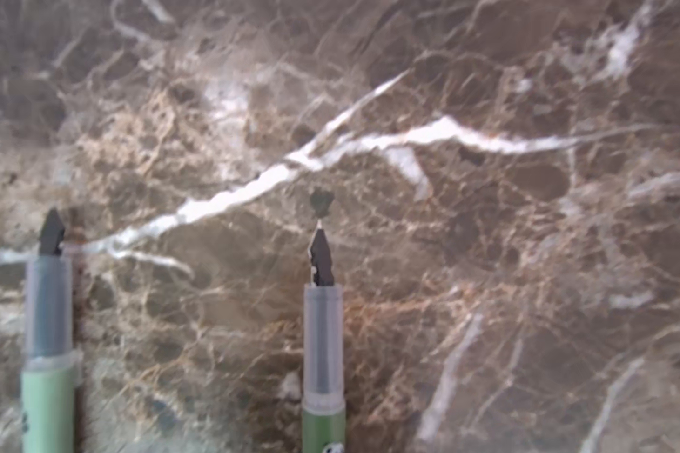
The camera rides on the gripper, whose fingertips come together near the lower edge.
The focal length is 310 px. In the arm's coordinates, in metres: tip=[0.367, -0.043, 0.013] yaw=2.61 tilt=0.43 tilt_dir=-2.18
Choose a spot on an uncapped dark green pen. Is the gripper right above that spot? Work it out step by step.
Uncapped dark green pen: pixel (323, 426)
Spot straight below the gripper: (334, 451)
Gap right in the image ≈ -0.005 m
Gap up in the image ≈ 0.014 m
Image right, in the arm's axes = (cos(yaw), sin(yaw)) = (cos(2.61), sin(2.61)) = (-0.862, 0.507)
Image up, in the arm's axes = (-sin(yaw), cos(yaw)) = (-0.507, -0.862)
Move = gap right × image right + gap up × image up = -0.005 × (-0.862, 0.507) + 0.014 × (-0.507, -0.862) = (-0.003, -0.015) m
New position = tip + move = (0.367, -0.043) + (-0.003, -0.015) = (0.364, -0.058) m
Distance to move = √((-0.003)² + (-0.015)²) = 0.015 m
Lined up (within 0.02 m)? 0.015 < 0.02, so yes
